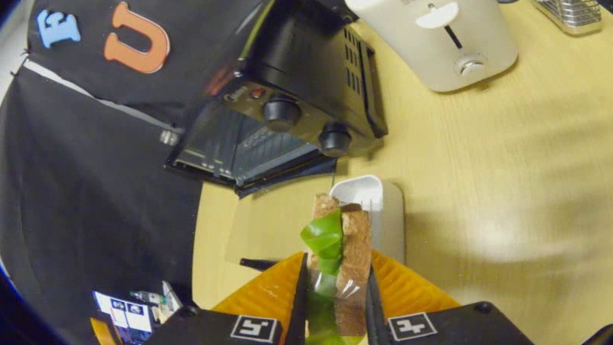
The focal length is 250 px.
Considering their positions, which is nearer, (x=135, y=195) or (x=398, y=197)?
(x=398, y=197)

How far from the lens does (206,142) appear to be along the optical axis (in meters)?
0.463

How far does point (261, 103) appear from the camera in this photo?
212 millimetres

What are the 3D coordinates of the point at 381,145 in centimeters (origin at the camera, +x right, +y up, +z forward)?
(9.5, 3.8, 29.9)

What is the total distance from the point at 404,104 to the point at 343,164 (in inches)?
4.89

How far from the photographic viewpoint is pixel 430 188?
0.231 m

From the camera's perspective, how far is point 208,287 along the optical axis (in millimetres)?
617

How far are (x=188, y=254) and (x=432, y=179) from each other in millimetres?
1209

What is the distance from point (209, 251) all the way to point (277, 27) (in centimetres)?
67.8

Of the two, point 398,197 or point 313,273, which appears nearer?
point 313,273

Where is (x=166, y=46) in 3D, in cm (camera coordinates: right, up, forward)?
(-48.1, 46.0, 61.9)

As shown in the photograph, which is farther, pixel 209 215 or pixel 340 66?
pixel 209 215

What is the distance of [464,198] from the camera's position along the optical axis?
0.651 feet

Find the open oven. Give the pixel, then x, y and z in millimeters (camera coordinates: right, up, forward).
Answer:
[292, 105], at (-13, 67, 212)

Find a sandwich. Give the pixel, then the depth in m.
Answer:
(338, 258), 0.115 m

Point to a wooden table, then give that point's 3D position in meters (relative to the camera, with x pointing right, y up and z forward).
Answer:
[522,128], at (0.206, 0.044, 0.164)

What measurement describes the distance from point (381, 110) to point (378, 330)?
30.8cm

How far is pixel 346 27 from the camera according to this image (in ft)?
1.039

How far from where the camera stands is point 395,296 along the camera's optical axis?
88 mm

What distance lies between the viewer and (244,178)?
18.51 inches
